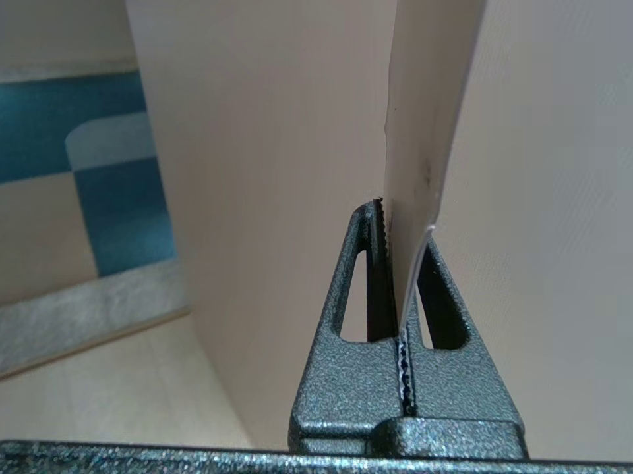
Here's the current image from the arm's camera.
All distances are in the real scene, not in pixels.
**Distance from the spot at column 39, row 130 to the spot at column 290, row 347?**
2.050 m.

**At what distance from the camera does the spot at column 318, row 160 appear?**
0.306 m.

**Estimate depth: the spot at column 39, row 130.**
2.013 m.

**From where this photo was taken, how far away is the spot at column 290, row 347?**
0.499 m.

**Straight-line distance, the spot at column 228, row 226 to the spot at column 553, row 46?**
0.473 m.

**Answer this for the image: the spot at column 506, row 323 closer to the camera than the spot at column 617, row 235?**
No.

